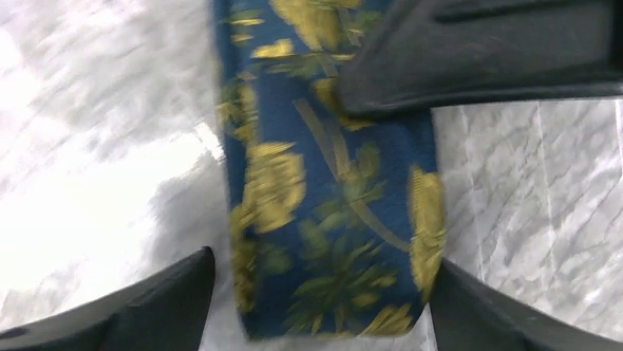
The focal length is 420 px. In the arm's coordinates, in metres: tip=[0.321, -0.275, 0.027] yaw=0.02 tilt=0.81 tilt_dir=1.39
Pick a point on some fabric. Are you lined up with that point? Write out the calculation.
Fabric: pixel (339, 231)
Where the gripper would land if lowered vertically: (320, 262)
Gap right in the image ≈ -0.002 m
Gap up in the image ≈ 0.017 m
Image right, in the arm's axes = (cos(yaw), sin(yaw)) = (cos(0.02), sin(0.02)) = (1.000, 0.020)
Image up, in the arm's axes = (-sin(yaw), cos(yaw)) = (-0.020, 1.000)
Move = gap right × image right + gap up × image up = -0.002 × (1.000, 0.020) + 0.017 × (-0.020, 1.000) = (-0.002, 0.017) m
Goal = tip + move = (0.321, -0.275) + (-0.002, 0.017) = (0.319, -0.258) m
Length of the move = √((-0.002)² + 0.017²) = 0.017 m
Lined up (within 0.02 m)? 0.017 < 0.02, so yes
